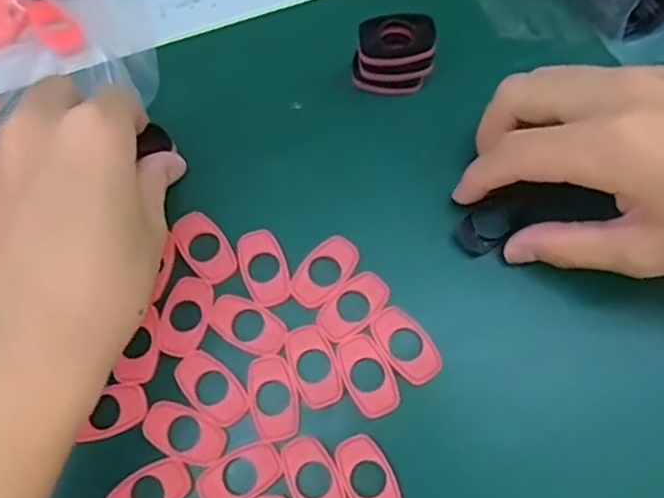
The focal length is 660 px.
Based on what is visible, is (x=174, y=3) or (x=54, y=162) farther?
(x=174, y=3)

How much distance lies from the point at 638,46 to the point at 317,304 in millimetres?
192

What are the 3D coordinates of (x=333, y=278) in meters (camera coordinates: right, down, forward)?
(0.001, 0.012, 0.269)

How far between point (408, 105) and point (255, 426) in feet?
0.500

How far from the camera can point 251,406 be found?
256 mm

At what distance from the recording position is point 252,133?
294 mm

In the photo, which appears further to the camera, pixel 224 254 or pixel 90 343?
pixel 224 254

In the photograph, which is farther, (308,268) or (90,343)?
(308,268)

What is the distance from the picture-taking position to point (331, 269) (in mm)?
270

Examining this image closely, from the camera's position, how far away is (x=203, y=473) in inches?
9.76

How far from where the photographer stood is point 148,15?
0.310 m

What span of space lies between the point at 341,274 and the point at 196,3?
0.496 feet

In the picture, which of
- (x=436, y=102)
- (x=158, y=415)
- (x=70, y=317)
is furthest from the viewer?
(x=436, y=102)

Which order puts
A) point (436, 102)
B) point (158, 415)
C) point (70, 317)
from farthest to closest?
point (436, 102) → point (158, 415) → point (70, 317)

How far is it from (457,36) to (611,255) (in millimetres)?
127

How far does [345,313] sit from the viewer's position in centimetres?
26.4

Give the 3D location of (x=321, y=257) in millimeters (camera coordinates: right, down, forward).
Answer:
(-4, 4, 272)

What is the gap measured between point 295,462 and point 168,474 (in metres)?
0.048

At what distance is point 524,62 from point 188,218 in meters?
0.168

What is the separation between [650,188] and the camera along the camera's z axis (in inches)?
8.42

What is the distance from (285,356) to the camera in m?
0.259

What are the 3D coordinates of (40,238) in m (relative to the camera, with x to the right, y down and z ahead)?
(-0.088, -0.003, 0.199)

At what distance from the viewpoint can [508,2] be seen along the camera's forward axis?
1.028ft
